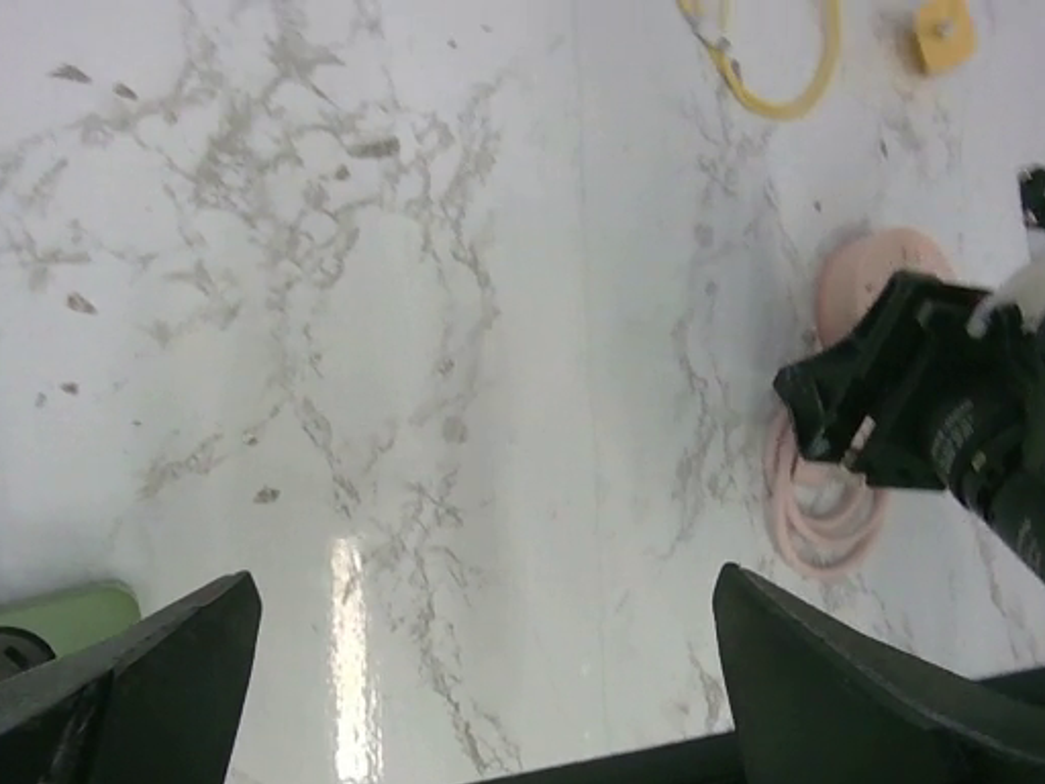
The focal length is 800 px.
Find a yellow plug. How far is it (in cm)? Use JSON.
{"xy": [958, 35], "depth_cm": 50.9}
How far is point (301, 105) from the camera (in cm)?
35.4
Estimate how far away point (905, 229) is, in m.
0.486
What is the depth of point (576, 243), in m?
0.415
